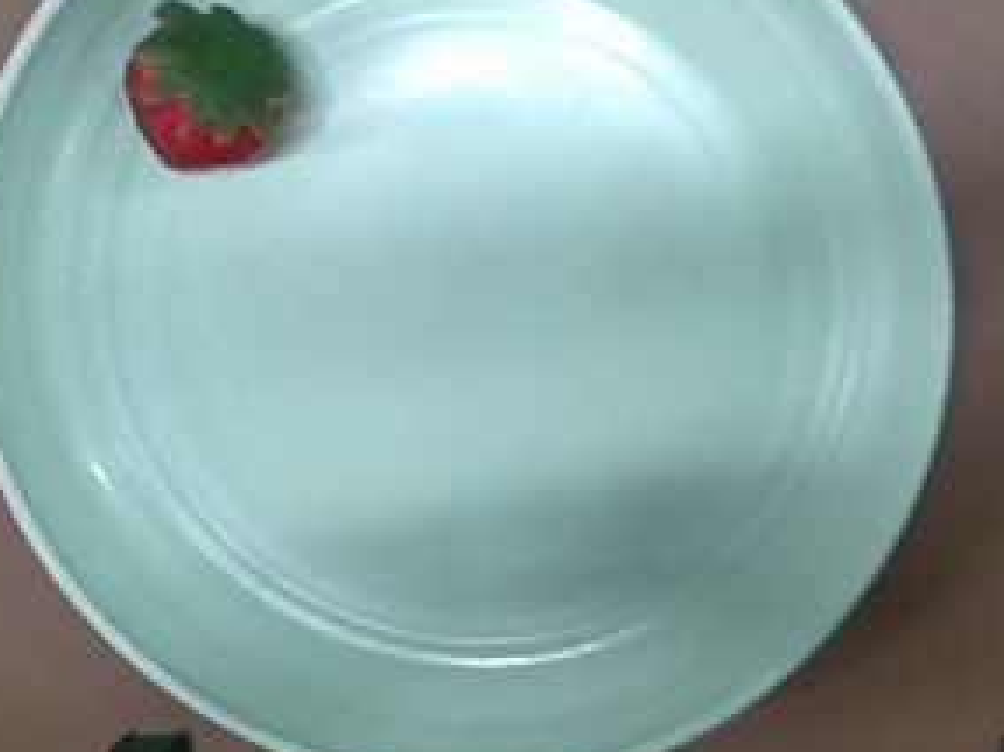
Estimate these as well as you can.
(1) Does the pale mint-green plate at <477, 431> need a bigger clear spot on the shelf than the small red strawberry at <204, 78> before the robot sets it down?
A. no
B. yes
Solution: B.
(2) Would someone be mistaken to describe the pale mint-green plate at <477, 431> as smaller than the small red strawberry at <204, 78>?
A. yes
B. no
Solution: A.
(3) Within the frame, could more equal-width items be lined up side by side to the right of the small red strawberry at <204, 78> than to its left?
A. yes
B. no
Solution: A.
